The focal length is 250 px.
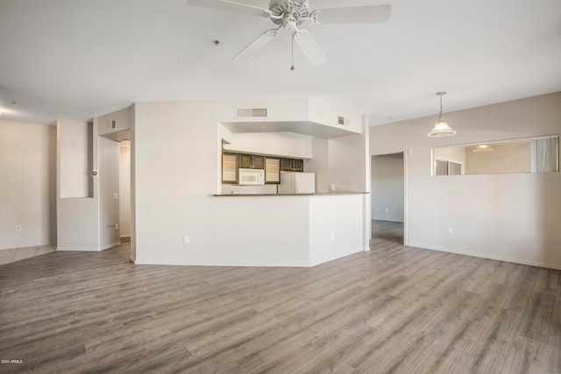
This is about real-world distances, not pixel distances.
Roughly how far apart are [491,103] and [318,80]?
334 centimetres

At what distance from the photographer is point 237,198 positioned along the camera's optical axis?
4.07 m

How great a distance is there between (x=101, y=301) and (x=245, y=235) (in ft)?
6.59

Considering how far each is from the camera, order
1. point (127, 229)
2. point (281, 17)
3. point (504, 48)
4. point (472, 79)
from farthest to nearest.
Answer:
point (127, 229) → point (472, 79) → point (504, 48) → point (281, 17)

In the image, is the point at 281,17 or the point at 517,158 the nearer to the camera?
the point at 281,17

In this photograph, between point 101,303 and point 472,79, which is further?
point 472,79

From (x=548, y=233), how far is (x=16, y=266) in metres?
8.61

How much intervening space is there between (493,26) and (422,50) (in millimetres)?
568

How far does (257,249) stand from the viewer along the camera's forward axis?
4.09 metres

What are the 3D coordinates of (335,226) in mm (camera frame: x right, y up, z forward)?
(997, -718, 4516)

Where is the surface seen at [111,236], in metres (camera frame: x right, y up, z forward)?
(-3.73, -1.09, 5.49)

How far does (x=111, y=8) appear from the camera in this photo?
2.01 metres

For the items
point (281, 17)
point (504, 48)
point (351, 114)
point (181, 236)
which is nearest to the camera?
point (281, 17)

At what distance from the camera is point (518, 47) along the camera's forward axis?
8.56 ft

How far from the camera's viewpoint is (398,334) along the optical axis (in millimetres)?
2166

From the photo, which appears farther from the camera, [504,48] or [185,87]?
[185,87]

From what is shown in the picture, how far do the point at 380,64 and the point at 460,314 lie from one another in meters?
2.85

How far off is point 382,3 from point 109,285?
4.36 metres

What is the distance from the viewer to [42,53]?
8.79ft

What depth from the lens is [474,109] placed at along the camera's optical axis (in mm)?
4602

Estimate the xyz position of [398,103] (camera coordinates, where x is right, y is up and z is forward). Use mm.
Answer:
(2078, 1468, 4375)

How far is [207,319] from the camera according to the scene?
2.41m

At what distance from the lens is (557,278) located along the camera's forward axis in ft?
11.3
